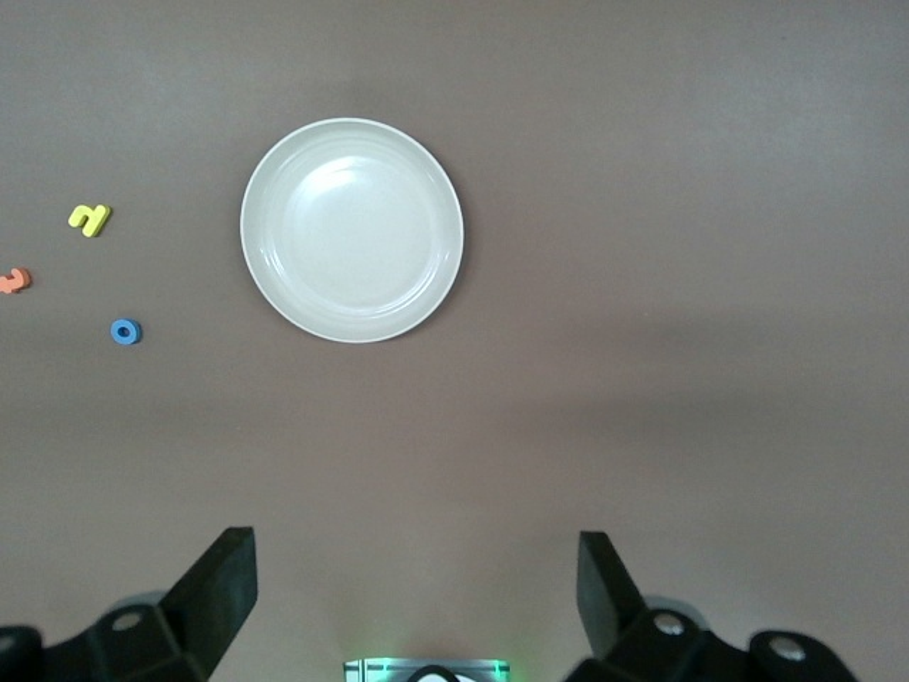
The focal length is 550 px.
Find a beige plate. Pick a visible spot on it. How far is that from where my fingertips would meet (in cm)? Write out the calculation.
Where the fingertips would meet: pixel (421, 543), depth ≈ 16.4 cm
Beige plate: pixel (352, 230), depth ≈ 51.0 cm
Forward = object depth - fingertip depth = 51.0 - 16.4 = 34.6 cm
Right of the fingertips ≈ -8.7 cm
Down from the fingertips ≈ -16.4 cm
Distance = √(forward² + right² + down²) = √(34.6² + (-8.7)² + (-16.4)²) = 39.3 cm
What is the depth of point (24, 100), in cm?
48.3
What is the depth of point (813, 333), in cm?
54.6
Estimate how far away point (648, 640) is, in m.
0.100
